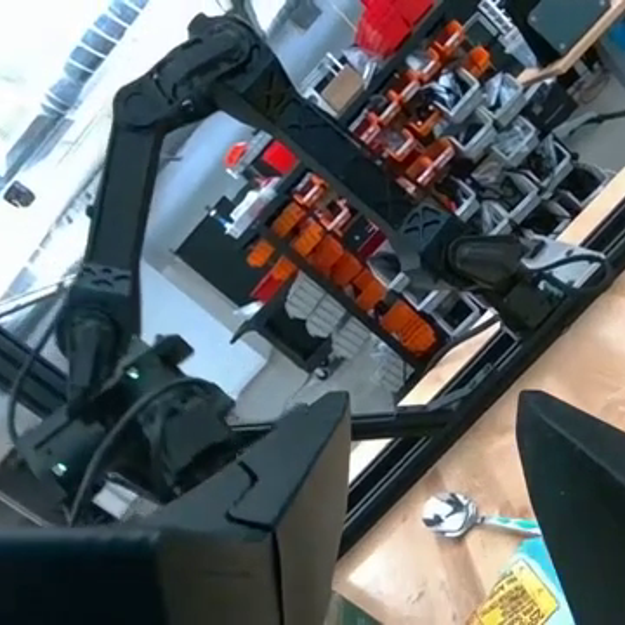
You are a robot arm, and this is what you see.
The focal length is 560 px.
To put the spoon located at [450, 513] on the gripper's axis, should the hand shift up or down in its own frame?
Down.
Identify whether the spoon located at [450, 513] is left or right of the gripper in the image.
Right.
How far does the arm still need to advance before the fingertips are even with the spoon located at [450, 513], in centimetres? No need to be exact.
27cm.
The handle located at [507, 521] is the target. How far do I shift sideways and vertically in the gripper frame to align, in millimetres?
Right 83mm, down 226mm.
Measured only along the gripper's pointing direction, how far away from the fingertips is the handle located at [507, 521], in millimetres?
231mm.
